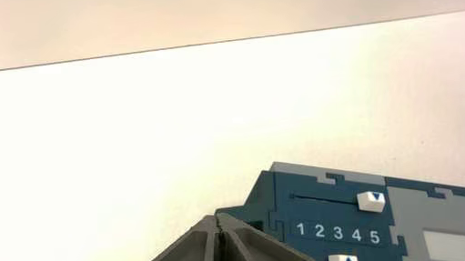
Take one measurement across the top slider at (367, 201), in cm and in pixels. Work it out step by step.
True size ≈ 2.2 cm
Endpoints: (356, 200), (385, 203)
Size in pixels = √((385 - 356)² + (203 - 200)²) = 29 px
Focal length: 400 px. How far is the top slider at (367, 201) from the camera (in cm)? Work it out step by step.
Depth = focal length × true size / size in pixels = 400 × 2.2 / 29 = 30.3 cm
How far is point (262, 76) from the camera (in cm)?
51.0
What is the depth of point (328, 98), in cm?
50.5
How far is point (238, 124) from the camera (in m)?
0.464
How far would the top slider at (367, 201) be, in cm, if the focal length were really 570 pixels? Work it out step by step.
Depth = focal length × true size / size in pixels = 570 × 2.2 / 29 = 43.2 cm
